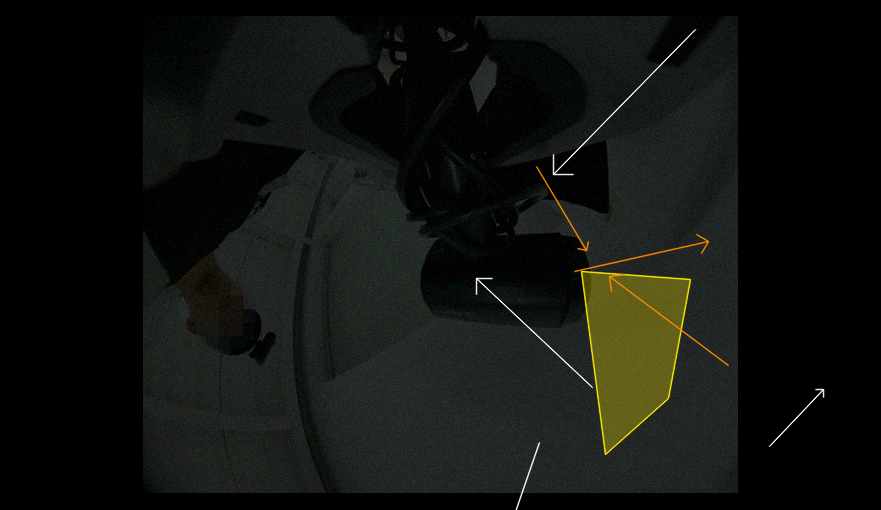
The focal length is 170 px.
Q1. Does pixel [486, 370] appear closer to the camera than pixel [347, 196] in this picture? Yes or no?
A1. yes

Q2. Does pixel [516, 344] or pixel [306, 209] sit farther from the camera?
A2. pixel [306, 209]

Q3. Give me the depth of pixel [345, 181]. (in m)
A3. 2.5m

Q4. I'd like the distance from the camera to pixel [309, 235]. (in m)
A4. 2.0m

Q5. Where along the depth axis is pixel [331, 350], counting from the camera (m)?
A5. 1.2m

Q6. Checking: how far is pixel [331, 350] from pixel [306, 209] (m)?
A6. 2.2m

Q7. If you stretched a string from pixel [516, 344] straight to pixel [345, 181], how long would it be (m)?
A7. 3.1m

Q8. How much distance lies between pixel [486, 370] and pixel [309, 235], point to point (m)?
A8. 2.6m

